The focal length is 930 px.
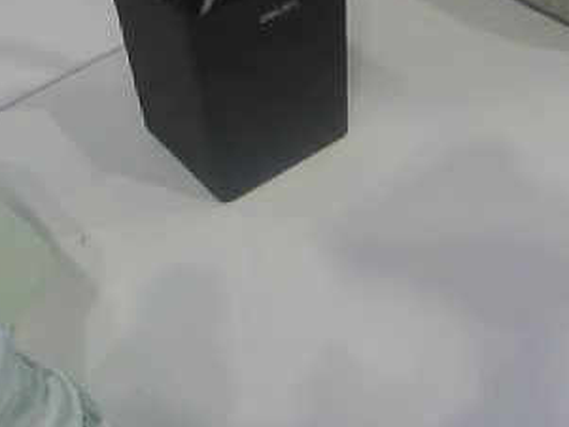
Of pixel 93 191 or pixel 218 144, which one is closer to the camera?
pixel 218 144

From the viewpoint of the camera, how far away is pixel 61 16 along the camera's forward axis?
53.8 centimetres

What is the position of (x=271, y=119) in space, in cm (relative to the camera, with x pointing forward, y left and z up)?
(41.3, 0.6, 4.1)

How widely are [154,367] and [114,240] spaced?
0.074m

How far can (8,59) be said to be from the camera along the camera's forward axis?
516 millimetres

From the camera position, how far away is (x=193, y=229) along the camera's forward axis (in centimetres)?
42.1

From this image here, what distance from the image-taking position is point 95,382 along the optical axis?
36.9 centimetres

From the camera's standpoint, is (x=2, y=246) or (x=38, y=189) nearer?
(x=2, y=246)

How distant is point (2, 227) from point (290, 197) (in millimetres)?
134

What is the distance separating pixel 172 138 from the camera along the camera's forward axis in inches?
17.32

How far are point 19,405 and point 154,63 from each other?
240 mm

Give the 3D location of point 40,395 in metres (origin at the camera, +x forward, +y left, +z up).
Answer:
(0.201, 0.054, -0.040)

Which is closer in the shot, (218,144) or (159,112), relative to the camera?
(218,144)

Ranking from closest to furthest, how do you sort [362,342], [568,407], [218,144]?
[568,407], [362,342], [218,144]

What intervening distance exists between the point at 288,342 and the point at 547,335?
10.1 centimetres

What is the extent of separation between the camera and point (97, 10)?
0.540m

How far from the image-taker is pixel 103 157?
458 mm

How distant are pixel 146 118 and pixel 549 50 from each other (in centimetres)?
20.5

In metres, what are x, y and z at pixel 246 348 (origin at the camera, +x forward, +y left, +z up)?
(0.375, 0.015, -0.055)

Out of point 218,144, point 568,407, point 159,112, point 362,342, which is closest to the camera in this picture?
point 568,407

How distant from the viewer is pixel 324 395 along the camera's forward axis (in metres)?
0.358

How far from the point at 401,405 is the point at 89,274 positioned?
0.149 m

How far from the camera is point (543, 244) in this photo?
0.401 meters
